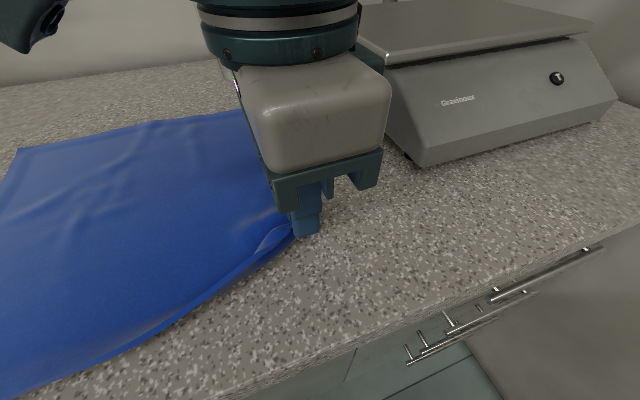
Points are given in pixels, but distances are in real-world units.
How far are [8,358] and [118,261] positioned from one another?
7.9 centimetres

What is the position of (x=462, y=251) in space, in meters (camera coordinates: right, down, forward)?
(0.125, 0.045, 0.218)

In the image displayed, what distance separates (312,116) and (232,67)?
0.045m

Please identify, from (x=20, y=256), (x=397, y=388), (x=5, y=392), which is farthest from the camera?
(x=397, y=388)

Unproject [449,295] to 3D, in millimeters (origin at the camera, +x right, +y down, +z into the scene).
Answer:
(100, 74, 193)

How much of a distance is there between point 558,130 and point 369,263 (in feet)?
1.150

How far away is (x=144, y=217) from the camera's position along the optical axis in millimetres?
245

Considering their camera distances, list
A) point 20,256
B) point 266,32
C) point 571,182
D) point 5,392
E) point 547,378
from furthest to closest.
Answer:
point 547,378 > point 571,182 > point 20,256 > point 5,392 > point 266,32

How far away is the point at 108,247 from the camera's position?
8.73 inches

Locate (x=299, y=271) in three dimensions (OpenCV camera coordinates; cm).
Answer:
(-1.7, 6.0, 20.8)

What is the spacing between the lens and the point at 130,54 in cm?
50.2

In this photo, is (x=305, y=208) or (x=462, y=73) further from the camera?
(x=462, y=73)

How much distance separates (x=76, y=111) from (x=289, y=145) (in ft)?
1.688

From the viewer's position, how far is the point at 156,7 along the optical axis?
0.469m

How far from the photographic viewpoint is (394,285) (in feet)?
0.650

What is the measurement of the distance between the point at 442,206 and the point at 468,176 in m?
0.063

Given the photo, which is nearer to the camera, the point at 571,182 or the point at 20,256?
the point at 20,256

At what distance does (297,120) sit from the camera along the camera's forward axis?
0.075 meters

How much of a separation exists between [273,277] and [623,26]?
63.9 cm

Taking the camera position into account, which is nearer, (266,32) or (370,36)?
(266,32)

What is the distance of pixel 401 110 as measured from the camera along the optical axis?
0.907ft

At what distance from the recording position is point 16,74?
46.5 cm

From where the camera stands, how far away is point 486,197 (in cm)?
26.1
